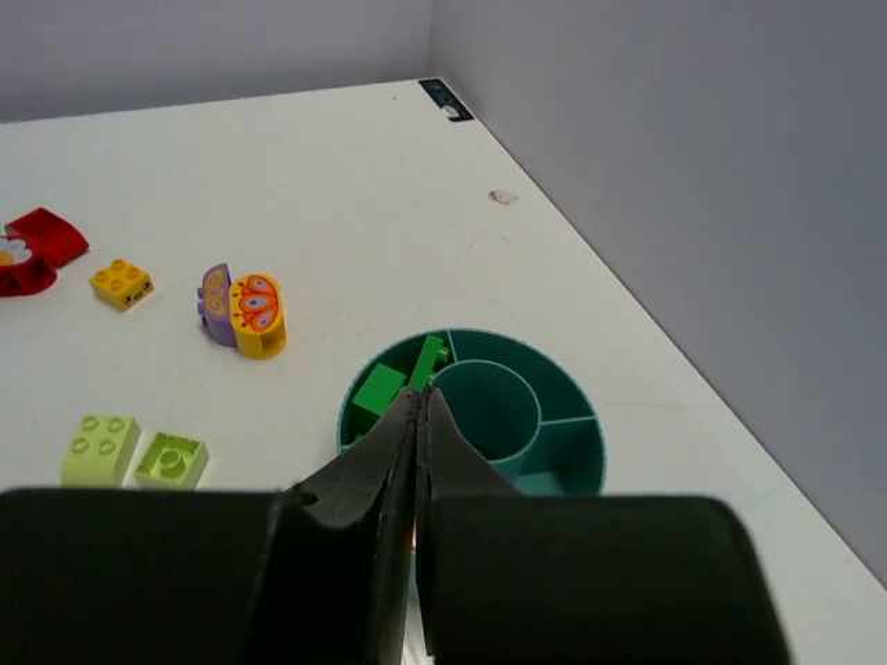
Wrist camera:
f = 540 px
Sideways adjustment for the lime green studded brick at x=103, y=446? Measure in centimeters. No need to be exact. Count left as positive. 21
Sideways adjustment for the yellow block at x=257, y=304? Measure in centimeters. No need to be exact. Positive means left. 14
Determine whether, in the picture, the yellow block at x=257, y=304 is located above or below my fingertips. above
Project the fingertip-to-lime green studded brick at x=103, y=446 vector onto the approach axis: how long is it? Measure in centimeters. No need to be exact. 8
